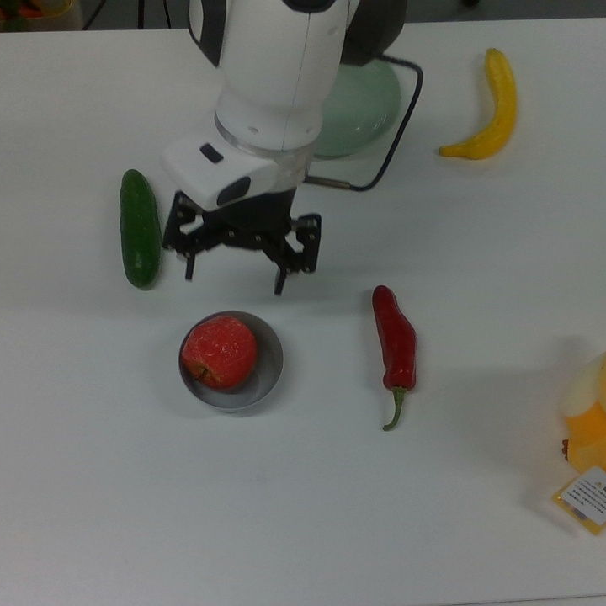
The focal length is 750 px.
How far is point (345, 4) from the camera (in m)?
0.51
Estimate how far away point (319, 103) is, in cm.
56.3
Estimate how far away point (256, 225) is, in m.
0.66
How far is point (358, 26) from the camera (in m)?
0.61
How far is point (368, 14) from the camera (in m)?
0.60
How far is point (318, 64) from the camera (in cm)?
52.9
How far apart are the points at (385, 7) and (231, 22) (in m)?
0.14
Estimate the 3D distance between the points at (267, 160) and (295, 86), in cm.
7.1
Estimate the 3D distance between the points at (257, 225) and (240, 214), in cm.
2.0
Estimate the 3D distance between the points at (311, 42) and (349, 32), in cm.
11.2
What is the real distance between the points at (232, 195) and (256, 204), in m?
0.05
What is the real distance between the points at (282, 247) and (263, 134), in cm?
17.4
